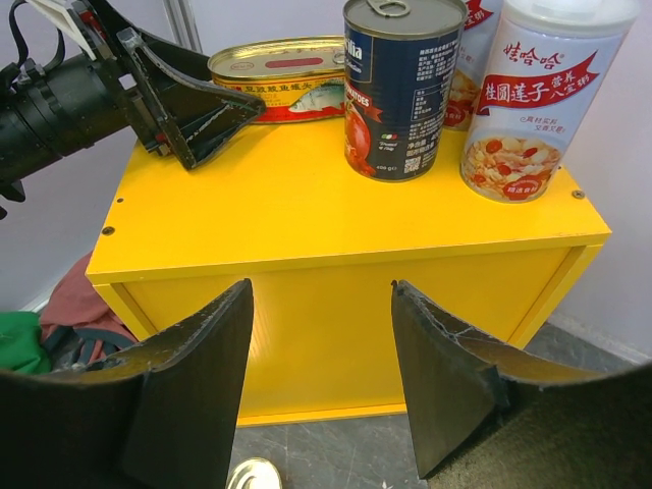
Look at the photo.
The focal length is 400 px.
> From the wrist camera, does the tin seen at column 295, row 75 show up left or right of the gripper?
left
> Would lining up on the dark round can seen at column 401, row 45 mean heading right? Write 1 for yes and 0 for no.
1
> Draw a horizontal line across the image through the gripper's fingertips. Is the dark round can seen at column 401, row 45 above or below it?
above
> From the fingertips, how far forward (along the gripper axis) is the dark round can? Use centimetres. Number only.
14.5
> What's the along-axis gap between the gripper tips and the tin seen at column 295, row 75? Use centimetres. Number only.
22.7
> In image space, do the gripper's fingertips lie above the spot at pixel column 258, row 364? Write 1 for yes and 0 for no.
1
